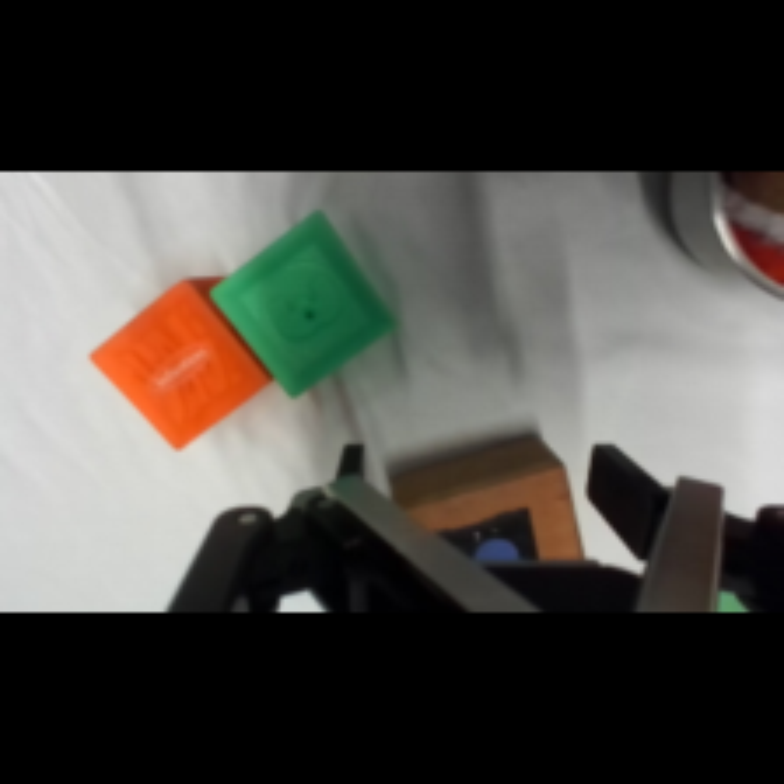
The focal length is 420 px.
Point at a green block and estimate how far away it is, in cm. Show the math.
Pixel: (302, 302)
Edges: (266, 253), (344, 360)
Size in the image = √((344 − 266)² + (360 − 253)²) = 132 px
True size ≈ 5.0 cm
Depth = focal length × true size ÷ size in the image = 420 × 5.0 ÷ 132 = 15.9 cm
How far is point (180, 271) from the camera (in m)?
0.21
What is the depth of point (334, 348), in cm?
16.8
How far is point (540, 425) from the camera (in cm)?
23.6
